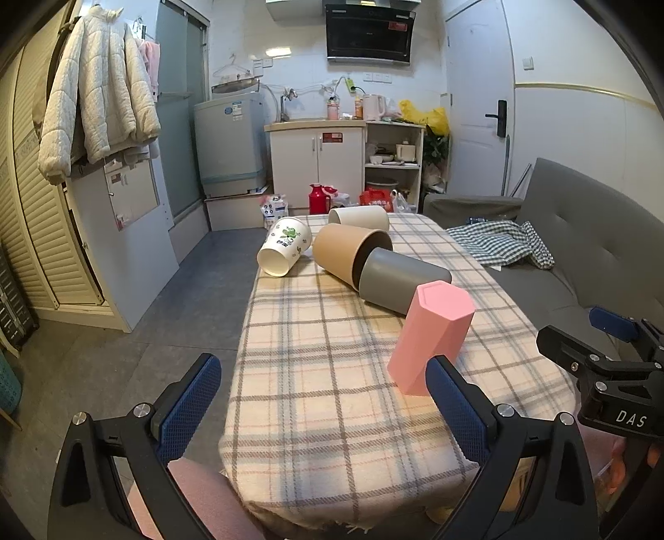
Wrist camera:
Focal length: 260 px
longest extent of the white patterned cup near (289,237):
9.9 centimetres
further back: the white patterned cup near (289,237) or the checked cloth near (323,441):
the white patterned cup
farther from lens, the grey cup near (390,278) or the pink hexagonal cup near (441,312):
the grey cup
